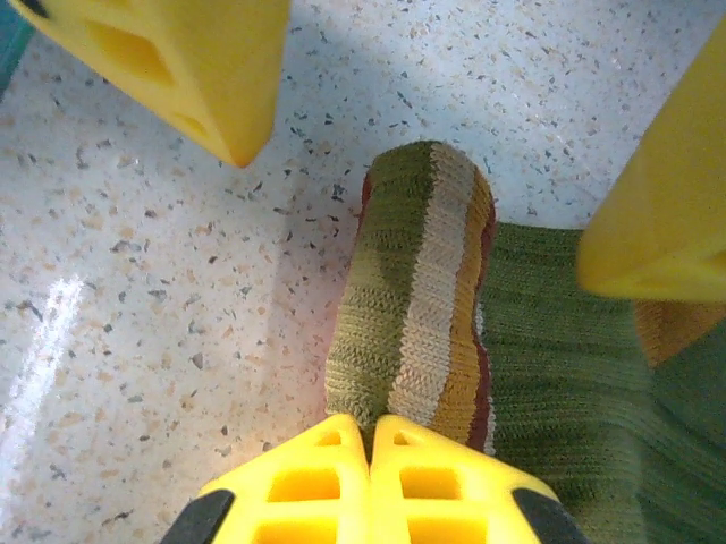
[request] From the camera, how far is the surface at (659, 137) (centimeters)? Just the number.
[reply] 7.3
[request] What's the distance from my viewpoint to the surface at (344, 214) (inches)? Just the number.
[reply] 5.0
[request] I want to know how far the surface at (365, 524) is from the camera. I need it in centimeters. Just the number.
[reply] 5.6
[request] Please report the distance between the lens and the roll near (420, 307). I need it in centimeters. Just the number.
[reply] 9.4
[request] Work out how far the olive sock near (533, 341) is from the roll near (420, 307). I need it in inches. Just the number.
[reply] 2.0
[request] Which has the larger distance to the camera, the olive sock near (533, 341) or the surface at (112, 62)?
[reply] olive sock near (533, 341)
